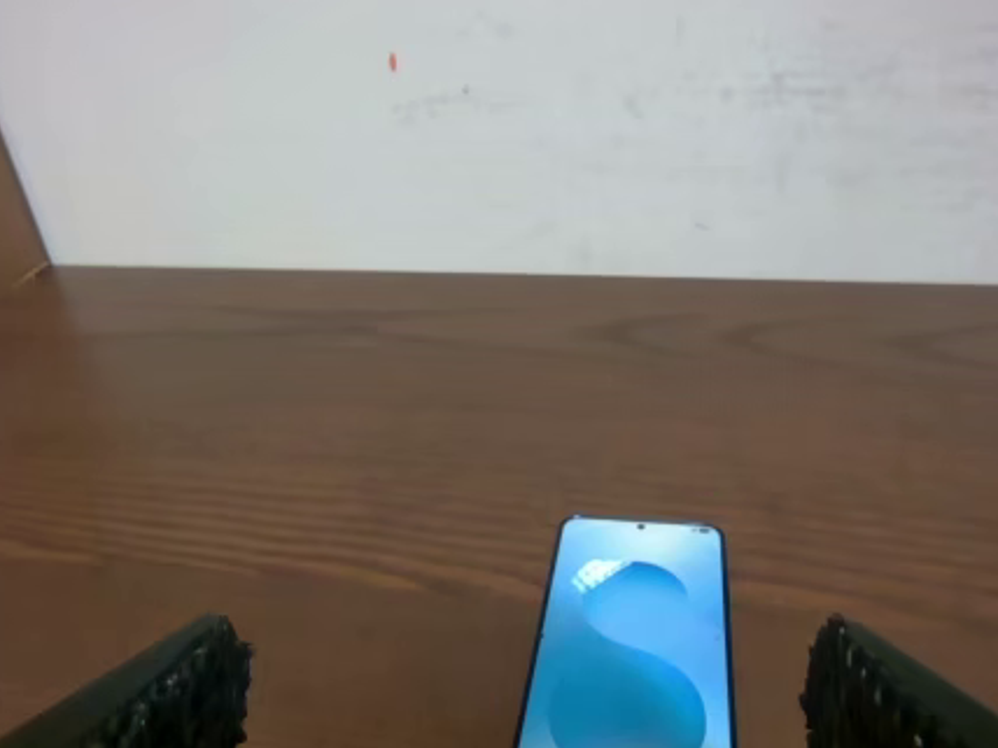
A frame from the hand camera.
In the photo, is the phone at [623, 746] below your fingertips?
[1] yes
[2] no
1
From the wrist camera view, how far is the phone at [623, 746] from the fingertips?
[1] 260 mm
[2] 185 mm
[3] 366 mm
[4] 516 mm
2
